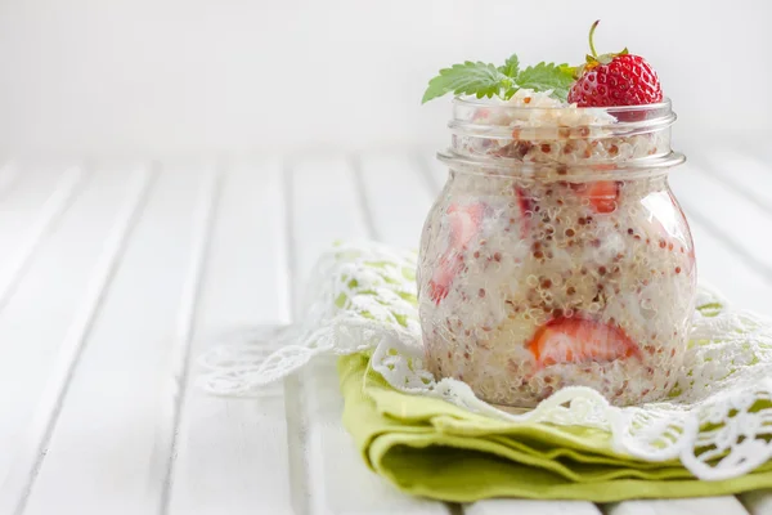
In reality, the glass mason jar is 86mm wide.
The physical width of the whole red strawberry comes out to 26mm.
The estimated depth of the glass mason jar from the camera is 520mm.
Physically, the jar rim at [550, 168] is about 74mm in length.
